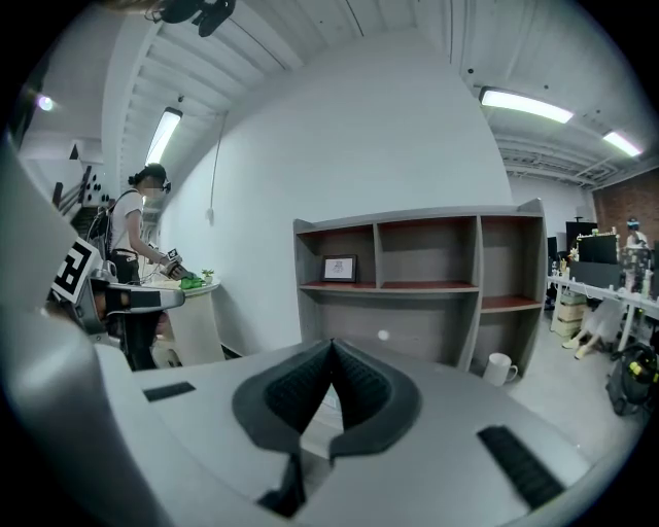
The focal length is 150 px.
distance camera to pixel (317, 176): 71.5 centimeters
pixel (382, 316) camera range: 60.4 centimeters
closer: pixel (248, 252) or pixel (437, 336): Pixel (437, 336)
